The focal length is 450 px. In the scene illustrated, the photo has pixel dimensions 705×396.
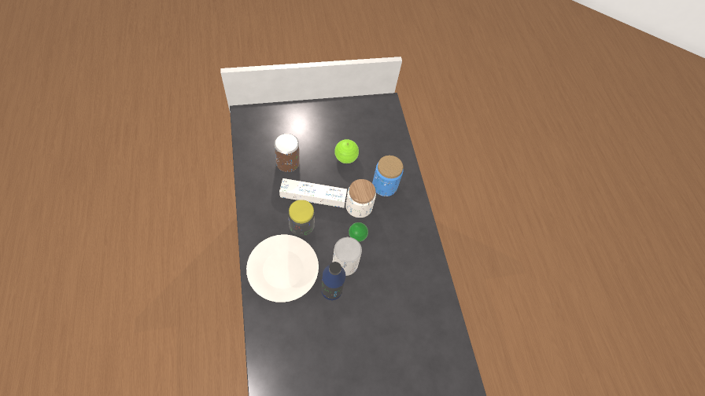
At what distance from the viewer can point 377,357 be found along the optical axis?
117.0 centimetres

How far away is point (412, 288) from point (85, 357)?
1.461 m

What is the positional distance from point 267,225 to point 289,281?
189 millimetres

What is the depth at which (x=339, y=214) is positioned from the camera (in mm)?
1363

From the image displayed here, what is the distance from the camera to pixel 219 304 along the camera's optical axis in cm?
201.1

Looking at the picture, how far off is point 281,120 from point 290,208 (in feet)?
1.325

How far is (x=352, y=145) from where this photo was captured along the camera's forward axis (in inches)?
55.44

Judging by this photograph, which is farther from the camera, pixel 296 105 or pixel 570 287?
pixel 570 287

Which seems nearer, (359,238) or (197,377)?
(359,238)

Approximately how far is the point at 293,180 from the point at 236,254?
2.992 feet

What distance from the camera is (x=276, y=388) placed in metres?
1.114

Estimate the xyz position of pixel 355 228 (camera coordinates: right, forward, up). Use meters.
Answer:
(0.008, 1.286, -0.087)

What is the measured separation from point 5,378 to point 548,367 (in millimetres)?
2271

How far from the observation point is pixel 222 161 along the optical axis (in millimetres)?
2375

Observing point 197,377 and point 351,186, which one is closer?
point 351,186

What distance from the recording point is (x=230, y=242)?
2158mm

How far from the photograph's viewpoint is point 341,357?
3.816 ft

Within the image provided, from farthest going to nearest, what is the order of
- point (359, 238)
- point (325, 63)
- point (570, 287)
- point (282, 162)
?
point (570, 287)
point (325, 63)
point (282, 162)
point (359, 238)

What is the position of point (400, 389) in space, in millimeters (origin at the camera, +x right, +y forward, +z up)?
(123, 1138, -486)

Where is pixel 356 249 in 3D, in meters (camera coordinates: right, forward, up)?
(0.012, 1.194, -0.137)

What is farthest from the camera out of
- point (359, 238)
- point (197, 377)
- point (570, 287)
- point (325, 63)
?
point (570, 287)

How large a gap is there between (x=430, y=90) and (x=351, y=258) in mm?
1833

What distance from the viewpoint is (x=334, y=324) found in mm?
1202
